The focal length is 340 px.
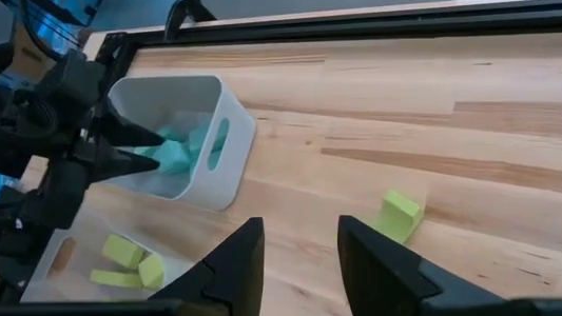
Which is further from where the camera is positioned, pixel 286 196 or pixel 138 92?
pixel 138 92

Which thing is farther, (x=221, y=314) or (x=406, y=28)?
(x=406, y=28)

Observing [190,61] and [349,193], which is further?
[190,61]

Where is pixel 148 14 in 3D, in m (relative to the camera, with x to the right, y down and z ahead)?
(-0.929, -1.004, 2.397)

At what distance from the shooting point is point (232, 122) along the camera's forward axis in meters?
0.37

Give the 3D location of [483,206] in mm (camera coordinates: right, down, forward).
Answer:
(165, 40, 279)

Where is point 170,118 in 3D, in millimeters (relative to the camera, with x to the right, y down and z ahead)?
(-159, -56, 490)

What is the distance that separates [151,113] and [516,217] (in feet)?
1.46

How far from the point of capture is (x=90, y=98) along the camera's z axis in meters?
0.30

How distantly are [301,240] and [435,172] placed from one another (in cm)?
14.1

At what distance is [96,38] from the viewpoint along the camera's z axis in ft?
2.26

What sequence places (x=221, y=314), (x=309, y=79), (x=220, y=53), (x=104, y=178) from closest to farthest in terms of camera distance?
(x=221, y=314) < (x=104, y=178) < (x=309, y=79) < (x=220, y=53)

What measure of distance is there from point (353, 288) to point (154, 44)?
0.59 m

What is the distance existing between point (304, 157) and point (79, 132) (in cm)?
22.3

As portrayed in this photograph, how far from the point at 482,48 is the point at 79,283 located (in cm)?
56.0

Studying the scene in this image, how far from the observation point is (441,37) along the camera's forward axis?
34.9cm

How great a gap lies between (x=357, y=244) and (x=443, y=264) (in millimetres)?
230

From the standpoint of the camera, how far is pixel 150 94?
1.512 feet

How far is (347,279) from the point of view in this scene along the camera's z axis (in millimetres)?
95

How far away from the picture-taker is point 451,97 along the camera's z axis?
0.32 metres

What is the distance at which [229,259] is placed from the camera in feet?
0.24

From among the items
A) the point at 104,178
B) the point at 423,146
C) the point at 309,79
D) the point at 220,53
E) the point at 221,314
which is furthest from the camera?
the point at 220,53

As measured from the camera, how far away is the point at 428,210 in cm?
29.7
